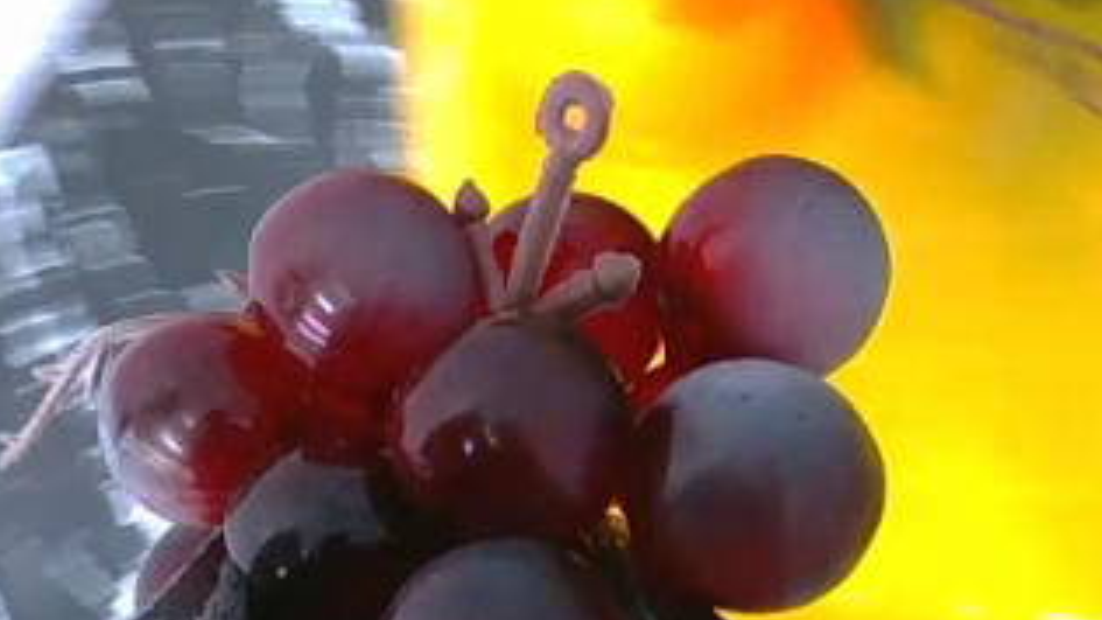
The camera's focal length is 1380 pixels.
Let's figure out how wide the red fruit seen at (x=757, y=474) is.
a. 4.8 centimetres
b. 2.2 centimetres
c. 1.0 centimetres
-> b
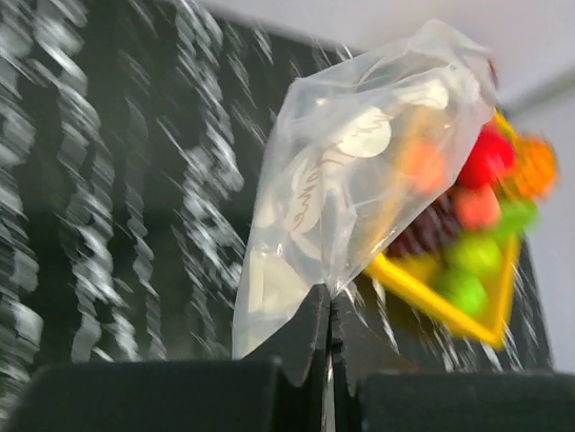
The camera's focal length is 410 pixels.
Let's figure out how wide the green fruit seen at (x=476, y=253) is.
a. 8.6 centimetres
b. 14.4 centimetres
c. 24.2 centimetres
d. 5.1 centimetres
-> d
